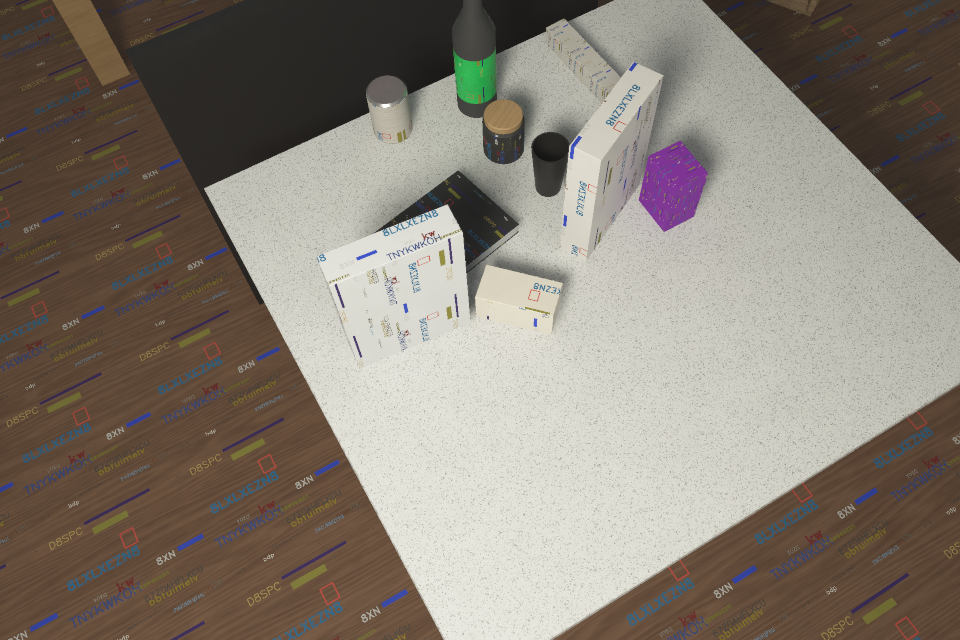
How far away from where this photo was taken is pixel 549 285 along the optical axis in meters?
1.434

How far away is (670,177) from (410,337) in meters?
0.499

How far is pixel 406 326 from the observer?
4.591 feet

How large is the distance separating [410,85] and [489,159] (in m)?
0.564

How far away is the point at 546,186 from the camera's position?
156.4 centimetres

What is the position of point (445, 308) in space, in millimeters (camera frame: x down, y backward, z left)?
(-18, -1406, 55)

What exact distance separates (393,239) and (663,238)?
0.542 m

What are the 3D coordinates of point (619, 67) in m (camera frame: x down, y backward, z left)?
(-0.494, -1.733, -0.273)

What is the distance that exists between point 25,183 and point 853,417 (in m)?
2.448

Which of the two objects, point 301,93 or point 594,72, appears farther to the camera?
point 301,93

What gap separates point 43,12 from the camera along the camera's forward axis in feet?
9.998

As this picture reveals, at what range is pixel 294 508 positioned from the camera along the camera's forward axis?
7.300 feet

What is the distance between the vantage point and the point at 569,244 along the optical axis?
1518mm

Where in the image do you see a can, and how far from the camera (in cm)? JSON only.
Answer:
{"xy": [389, 109], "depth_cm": 157.3}

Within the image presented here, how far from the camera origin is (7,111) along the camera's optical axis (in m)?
2.849

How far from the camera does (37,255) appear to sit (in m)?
2.593

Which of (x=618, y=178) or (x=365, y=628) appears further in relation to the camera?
(x=365, y=628)

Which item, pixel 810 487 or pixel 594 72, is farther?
pixel 810 487
